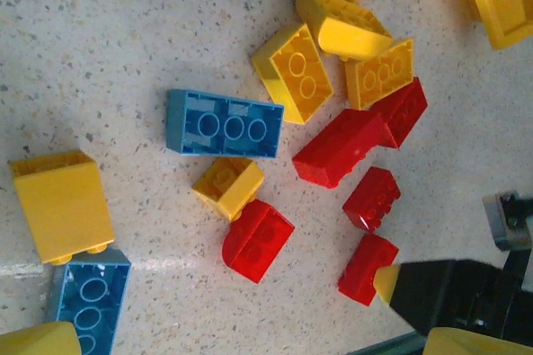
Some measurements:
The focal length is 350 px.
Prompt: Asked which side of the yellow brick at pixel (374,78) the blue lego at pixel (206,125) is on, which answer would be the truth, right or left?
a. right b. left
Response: b

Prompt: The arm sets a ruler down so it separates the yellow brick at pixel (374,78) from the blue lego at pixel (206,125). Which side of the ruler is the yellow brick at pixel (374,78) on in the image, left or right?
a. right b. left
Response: a

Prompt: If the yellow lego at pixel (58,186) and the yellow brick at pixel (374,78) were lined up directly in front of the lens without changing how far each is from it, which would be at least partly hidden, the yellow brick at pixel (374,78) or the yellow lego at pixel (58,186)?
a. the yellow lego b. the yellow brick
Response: b

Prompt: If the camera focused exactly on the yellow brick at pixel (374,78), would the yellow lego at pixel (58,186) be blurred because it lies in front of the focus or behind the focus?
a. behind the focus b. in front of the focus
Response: b

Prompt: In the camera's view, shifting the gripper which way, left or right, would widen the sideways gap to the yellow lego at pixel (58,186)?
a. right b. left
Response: a

